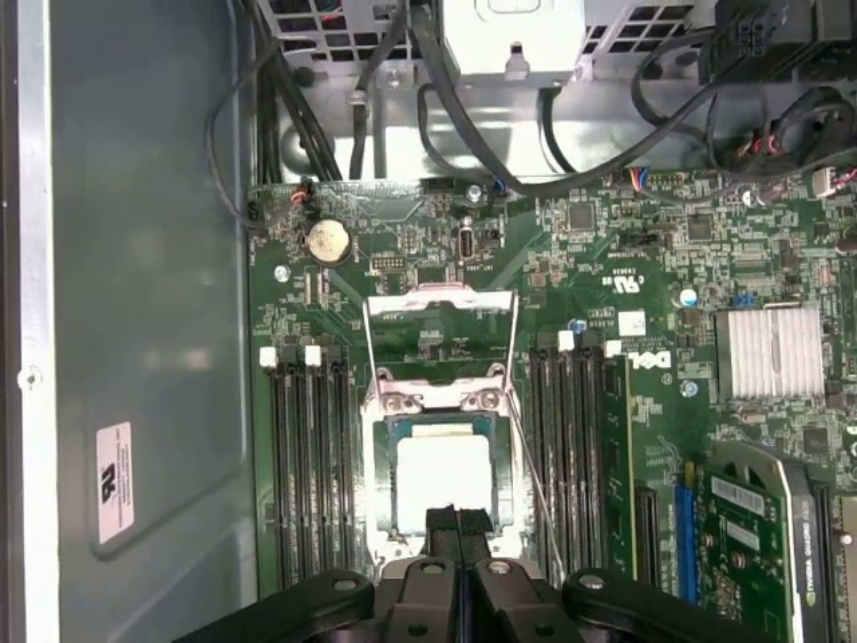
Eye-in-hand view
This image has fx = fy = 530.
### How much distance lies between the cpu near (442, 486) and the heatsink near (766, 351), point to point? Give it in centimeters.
16.7

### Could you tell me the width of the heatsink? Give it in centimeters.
4.5

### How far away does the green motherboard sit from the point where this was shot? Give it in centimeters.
25.7

